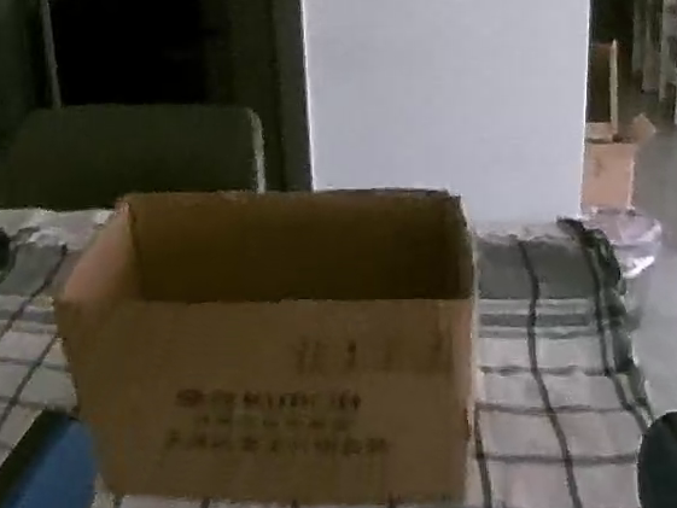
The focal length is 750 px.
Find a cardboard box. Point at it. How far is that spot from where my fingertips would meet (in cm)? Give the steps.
Where the fingertips would meet: pixel (373, 409), depth: about 12.9 cm
Cardboard box: pixel (251, 344), depth: about 37.7 cm
Forward = object depth - fingertip depth = 37.7 - 12.9 = 24.8 cm
Right of the fingertips: about -6.1 cm
Down from the fingertips: about 3.6 cm
Straight-line distance = sqrt(forward^2 + right^2 + down^2) = sqrt(24.8^2 + (-6.1)^2 + 3.6^2) = 25.8 cm
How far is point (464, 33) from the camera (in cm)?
147.4
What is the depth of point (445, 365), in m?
0.378
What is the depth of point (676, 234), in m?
2.354
